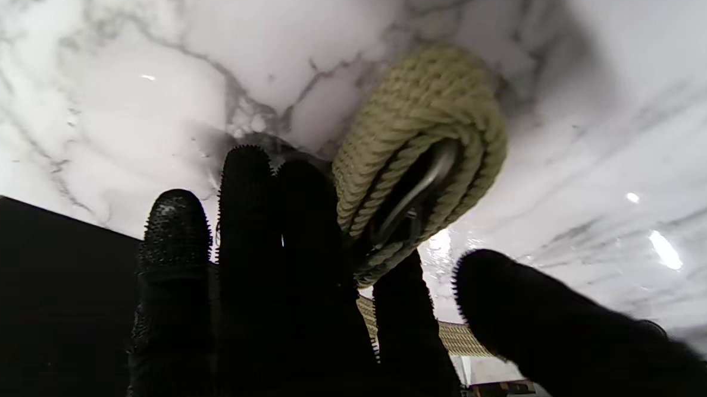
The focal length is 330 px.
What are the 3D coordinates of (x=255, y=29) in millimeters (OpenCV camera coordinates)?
(-27, -47, 88)

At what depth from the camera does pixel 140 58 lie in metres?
0.092

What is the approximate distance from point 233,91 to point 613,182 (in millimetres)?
170

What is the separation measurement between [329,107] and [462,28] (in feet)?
0.150

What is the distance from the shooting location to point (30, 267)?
0.454 feet

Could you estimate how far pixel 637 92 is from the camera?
0.371 feet

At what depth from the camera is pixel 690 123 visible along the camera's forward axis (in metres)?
0.127

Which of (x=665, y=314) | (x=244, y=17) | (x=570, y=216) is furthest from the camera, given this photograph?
(x=665, y=314)

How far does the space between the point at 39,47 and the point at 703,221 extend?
31.0cm

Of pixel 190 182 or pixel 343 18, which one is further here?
pixel 190 182

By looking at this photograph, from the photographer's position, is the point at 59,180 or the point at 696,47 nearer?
the point at 696,47

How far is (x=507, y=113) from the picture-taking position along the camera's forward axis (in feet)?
0.386

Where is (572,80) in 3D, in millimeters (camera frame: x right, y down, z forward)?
(70, -38, 108)

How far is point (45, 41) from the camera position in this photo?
8.6 cm

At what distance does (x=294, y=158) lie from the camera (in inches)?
5.14

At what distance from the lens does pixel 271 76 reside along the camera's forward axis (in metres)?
0.100

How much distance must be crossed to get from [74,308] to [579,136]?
23.2 centimetres
